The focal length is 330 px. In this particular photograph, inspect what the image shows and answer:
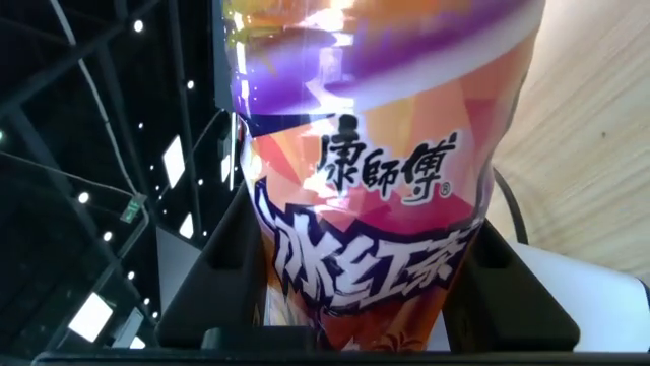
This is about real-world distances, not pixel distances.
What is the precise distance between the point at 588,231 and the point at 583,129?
0.06m

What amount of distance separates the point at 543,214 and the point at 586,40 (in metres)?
0.12

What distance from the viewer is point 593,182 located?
0.17 metres

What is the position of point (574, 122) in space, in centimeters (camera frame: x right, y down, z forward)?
(15.1, -3.7, 20.0)

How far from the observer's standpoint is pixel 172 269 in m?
0.68

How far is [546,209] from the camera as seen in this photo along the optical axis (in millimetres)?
198

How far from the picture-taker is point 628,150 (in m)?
0.16

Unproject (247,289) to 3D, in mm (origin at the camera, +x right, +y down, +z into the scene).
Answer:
(-17, 23, 74)

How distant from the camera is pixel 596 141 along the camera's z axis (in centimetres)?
17.8

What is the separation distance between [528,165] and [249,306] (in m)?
0.23

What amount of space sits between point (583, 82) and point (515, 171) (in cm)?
6.8

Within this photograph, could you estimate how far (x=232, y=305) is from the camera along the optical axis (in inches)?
2.76

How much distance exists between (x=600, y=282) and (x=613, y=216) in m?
0.04

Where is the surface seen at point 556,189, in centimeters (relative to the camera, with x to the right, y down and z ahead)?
(13.7, 0.3, 19.6)

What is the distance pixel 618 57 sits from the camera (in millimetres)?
185

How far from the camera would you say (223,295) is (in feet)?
0.24

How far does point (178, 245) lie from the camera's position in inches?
24.66

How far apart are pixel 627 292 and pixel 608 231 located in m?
0.04
